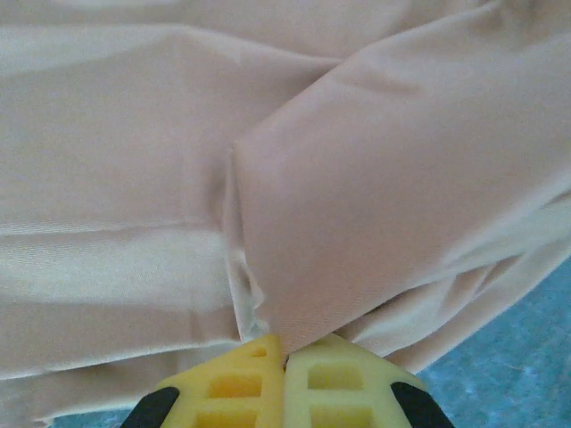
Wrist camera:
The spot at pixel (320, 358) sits 7 cm from the camera.
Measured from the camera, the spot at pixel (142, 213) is 13 cm away.
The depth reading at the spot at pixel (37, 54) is 13 cm.
